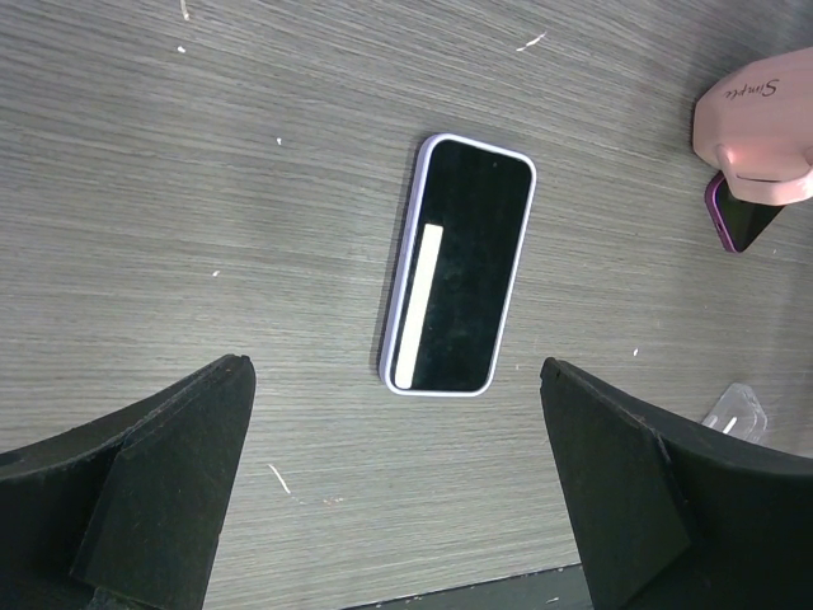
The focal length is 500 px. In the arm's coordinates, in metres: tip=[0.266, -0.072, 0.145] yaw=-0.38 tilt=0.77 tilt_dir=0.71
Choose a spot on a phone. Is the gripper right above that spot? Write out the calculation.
Phone: at (473, 187)
Going straight down, the gripper lands at: (296, 293)
Offset right in the image ≈ 0.099 m
Offset up in the image ≈ 0.056 m
Image right, in the arm's axes = (cos(yaw), sin(yaw)) = (cos(-0.38), sin(-0.38)) = (0.929, -0.371)
Image up, in the arm's axes = (-sin(yaw), cos(yaw)) = (0.371, 0.929)
Move = offset right × image right + offset up × image up = 0.099 × (0.929, -0.371) + 0.056 × (0.371, 0.929) = (0.113, 0.015) m
Goal = tip + move = (0.266, -0.072) + (0.113, 0.015) = (0.379, -0.057) m
Distance to move = √(0.113² + 0.015²) = 0.114 m
Lined up (within 0.02 m)? 0.114 ≥ 0.02, so no
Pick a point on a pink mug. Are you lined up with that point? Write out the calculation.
Pink mug: at (752, 117)
Going straight down, the gripper lands at: (296, 293)
Offset right in the image ≈ 0.274 m
Offset up in the image ≈ 0.101 m
Image right, in the arm's axes = (cos(yaw), sin(yaw)) = (cos(-0.38), sin(-0.38)) = (0.929, -0.371)
Image up, in the arm's axes = (-sin(yaw), cos(yaw)) = (0.371, 0.929)
Move = offset right × image right + offset up × image up = 0.274 × (0.929, -0.371) + 0.101 × (0.371, 0.929) = (0.292, -0.008) m
Goal = tip + move = (0.266, -0.072) + (0.292, -0.008) = (0.558, -0.080) m
Distance to move = √(0.292² + (-0.008)²) = 0.292 m
Lined up (within 0.02 m)? 0.292 ≥ 0.02, so no
